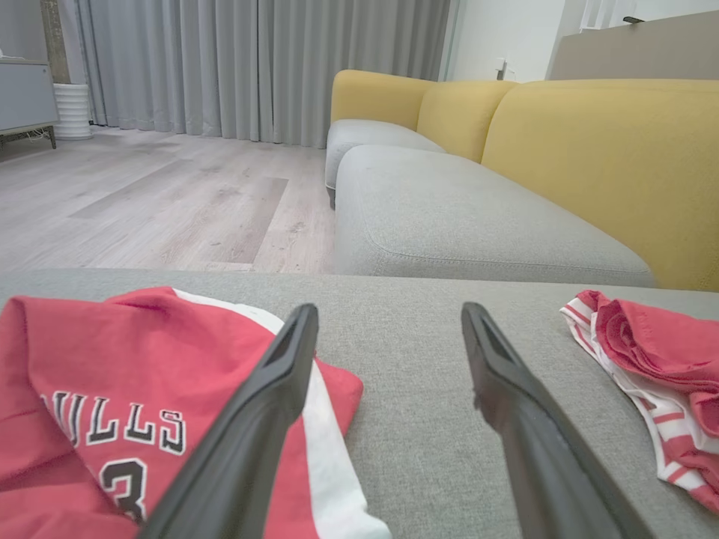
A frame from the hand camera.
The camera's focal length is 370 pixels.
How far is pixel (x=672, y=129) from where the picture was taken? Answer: 66cm
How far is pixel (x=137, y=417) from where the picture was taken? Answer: 14cm
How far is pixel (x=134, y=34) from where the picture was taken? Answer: 300cm
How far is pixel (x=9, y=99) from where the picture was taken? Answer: 195cm
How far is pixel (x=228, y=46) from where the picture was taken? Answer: 309cm
